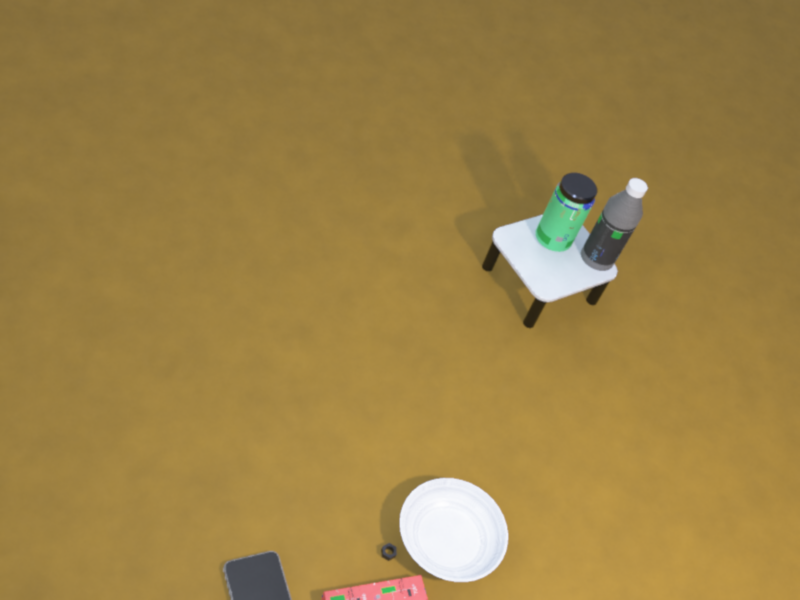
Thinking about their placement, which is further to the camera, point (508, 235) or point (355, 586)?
point (508, 235)

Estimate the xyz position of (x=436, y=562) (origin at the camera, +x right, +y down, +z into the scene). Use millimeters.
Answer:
(50, 359, 1342)

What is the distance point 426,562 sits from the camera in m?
1.330

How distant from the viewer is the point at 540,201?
6.081 feet

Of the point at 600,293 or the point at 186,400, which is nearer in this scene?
the point at 186,400

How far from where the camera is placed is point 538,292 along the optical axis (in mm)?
1589

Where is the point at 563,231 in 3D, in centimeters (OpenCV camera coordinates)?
(26.8, -11.2, 161.0)

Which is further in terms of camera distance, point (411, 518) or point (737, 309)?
point (737, 309)

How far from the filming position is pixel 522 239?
1657 mm

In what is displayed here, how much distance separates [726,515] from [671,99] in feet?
3.327

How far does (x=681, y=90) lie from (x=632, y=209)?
757 millimetres

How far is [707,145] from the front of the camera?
2.077 metres

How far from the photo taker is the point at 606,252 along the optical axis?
1.615 m

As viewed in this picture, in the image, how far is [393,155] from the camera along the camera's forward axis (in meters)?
1.844

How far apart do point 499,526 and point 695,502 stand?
1.112 feet

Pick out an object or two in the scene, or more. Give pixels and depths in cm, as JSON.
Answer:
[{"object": "jar", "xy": [566, 212], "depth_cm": 157.9}]

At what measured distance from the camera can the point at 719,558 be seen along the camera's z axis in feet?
4.758

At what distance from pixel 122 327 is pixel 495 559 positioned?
2.117 feet
